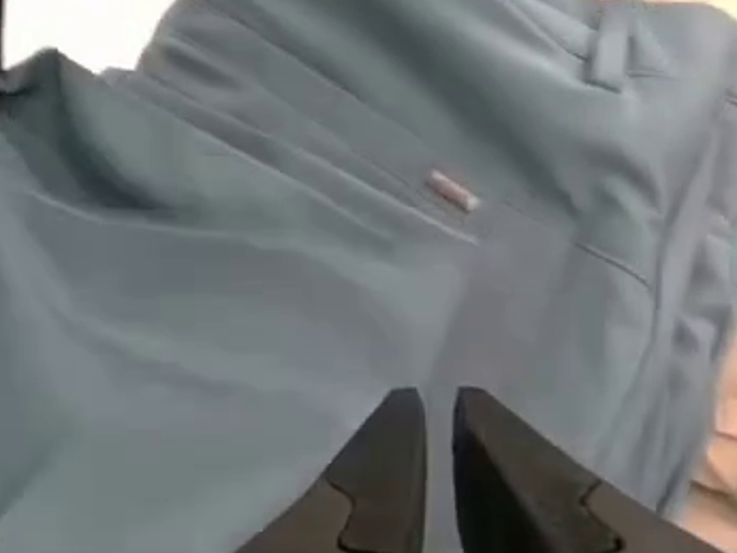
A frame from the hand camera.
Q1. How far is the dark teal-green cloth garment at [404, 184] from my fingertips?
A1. 5.8 in

